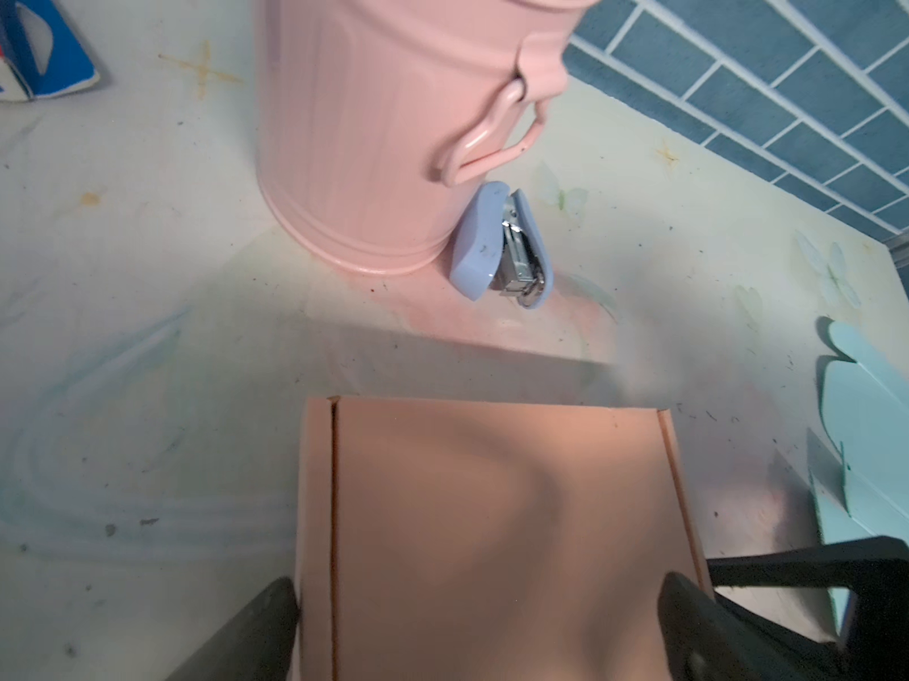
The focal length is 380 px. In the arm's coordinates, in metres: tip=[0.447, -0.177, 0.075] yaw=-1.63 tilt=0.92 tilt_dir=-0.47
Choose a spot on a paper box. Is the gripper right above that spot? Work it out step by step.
Paper box: pixel (495, 530)
Spot straight below the gripper: (448, 586)
Offset right in the picture ≈ 0.015 m
Offset up in the picture ≈ 0.013 m
Picture right, in the arm's axes = (cos(yaw), sin(yaw)) = (cos(-1.63), sin(-1.63)) = (-0.059, -0.998)
Picture up, in the arm's axes = (-sin(yaw), cos(yaw)) = (0.998, -0.059)
Move = offset right * picture right + offset up * picture up = 0.015 * (-0.059, -0.998) + 0.013 * (0.998, -0.059) = (0.012, -0.016) m
Goal = tip + move = (0.447, -0.177) + (0.012, -0.016) = (0.459, -0.193) m
Distance to move = sqrt(0.012^2 + (-0.016)^2) = 0.02000 m
Lined up (within 0.02 m)? 0.02000 >= 0.02, so no
